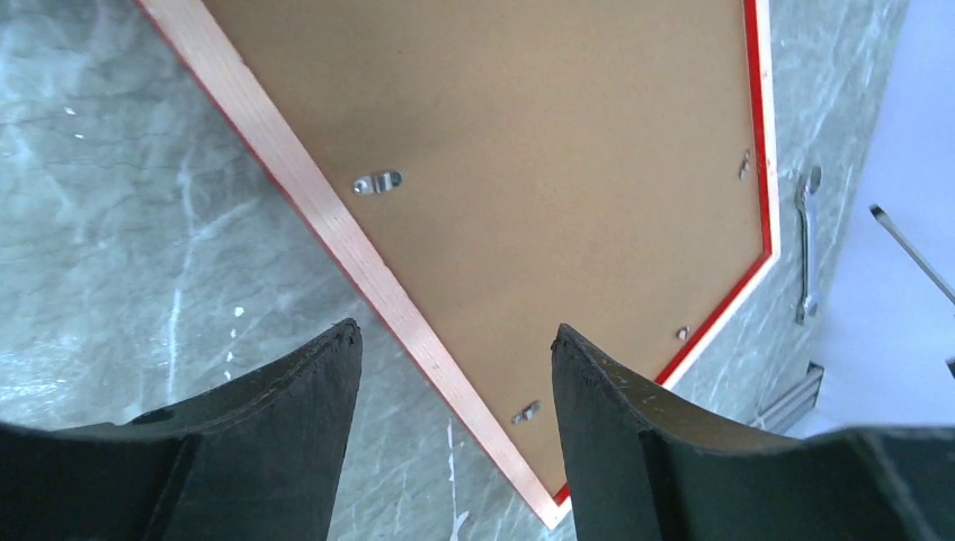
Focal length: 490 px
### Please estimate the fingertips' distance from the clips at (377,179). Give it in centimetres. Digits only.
9.3

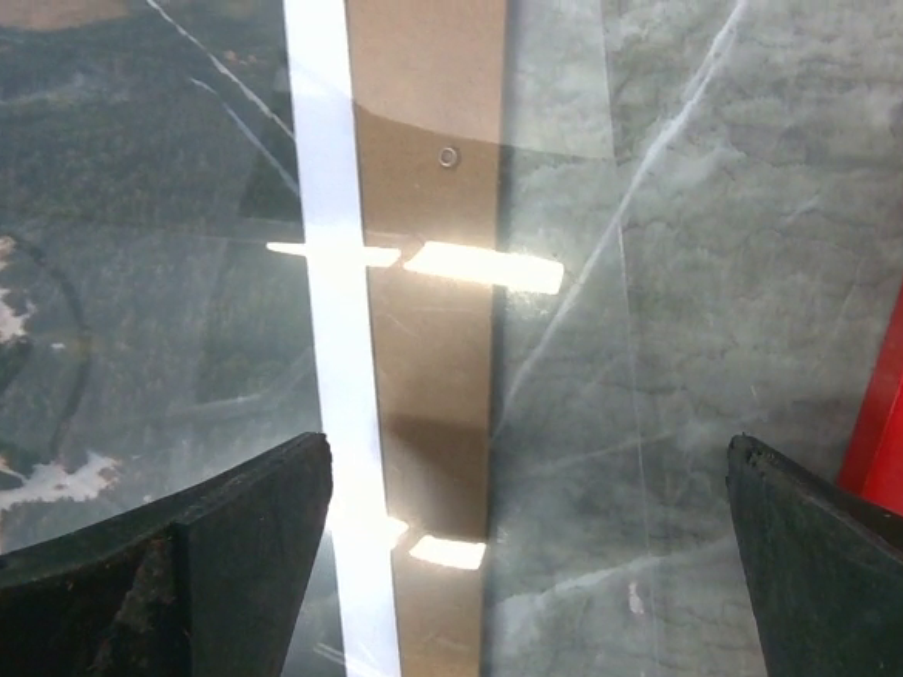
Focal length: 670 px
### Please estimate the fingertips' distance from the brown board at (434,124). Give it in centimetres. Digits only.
7.7

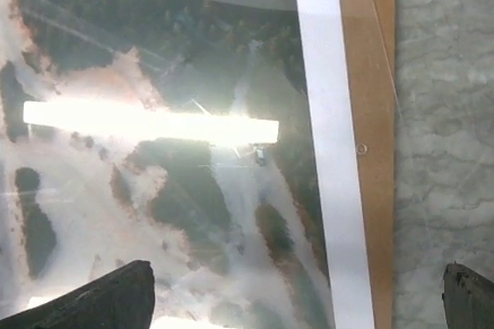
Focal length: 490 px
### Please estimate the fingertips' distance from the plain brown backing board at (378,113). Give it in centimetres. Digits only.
7.5

